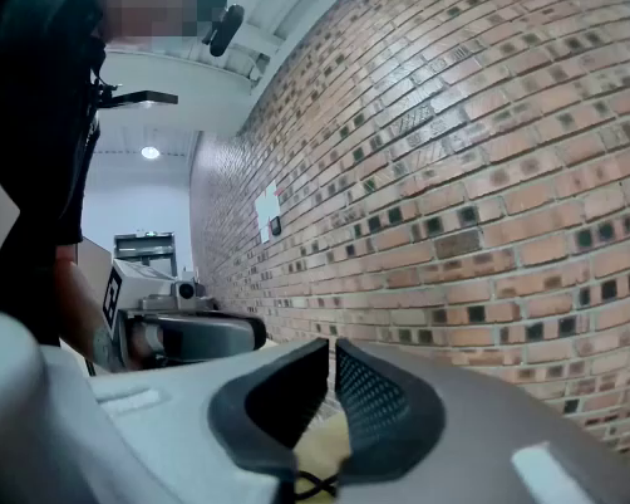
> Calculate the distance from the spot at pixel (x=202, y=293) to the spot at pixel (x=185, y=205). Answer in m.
3.21
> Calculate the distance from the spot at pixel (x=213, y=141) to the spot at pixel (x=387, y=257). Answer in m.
3.12
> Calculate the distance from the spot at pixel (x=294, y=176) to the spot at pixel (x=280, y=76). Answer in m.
0.82
